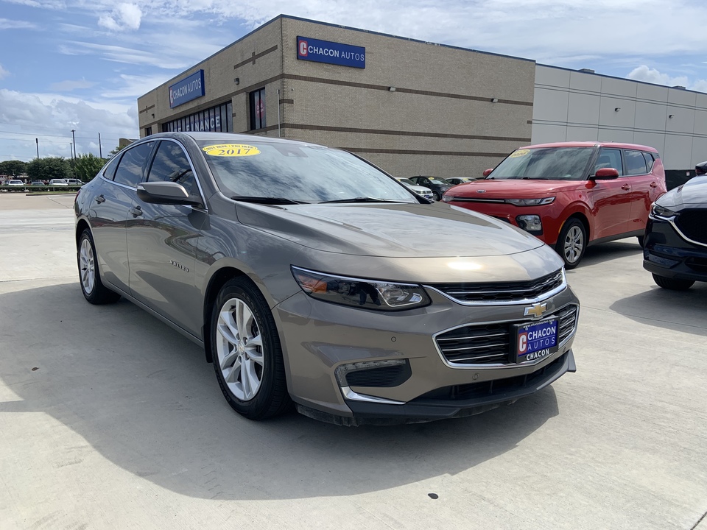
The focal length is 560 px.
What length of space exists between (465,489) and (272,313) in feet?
3.85

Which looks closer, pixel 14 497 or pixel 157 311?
pixel 14 497

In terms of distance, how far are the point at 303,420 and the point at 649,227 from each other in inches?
183

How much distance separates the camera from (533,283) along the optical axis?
2.81 m

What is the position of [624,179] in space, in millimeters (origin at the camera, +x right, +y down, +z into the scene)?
(4095, -1295, 8383)

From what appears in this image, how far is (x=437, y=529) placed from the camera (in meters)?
2.11

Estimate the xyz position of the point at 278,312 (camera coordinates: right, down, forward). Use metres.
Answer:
(-0.36, 0.23, 2.66)

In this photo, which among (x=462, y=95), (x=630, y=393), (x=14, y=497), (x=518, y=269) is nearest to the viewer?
(x=14, y=497)

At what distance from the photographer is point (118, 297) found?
559 cm

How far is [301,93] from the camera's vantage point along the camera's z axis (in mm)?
25094

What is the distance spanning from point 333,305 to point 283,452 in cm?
79

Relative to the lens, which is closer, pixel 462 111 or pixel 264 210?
pixel 264 210

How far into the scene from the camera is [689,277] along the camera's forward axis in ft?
17.7

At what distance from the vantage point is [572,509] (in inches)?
88.4

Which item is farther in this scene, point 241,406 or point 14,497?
point 241,406

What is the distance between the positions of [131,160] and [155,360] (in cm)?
194

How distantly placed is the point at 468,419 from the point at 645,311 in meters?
3.27

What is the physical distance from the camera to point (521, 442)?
2.81 meters

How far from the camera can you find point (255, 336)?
2922 millimetres

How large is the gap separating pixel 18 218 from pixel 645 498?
18.8 m

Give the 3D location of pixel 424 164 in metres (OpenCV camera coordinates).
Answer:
(3.77, -5.33, 29.47)

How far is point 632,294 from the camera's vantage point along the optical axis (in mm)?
6152

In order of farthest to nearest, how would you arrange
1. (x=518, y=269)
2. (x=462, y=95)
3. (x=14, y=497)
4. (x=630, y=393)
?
(x=462, y=95)
(x=630, y=393)
(x=518, y=269)
(x=14, y=497)
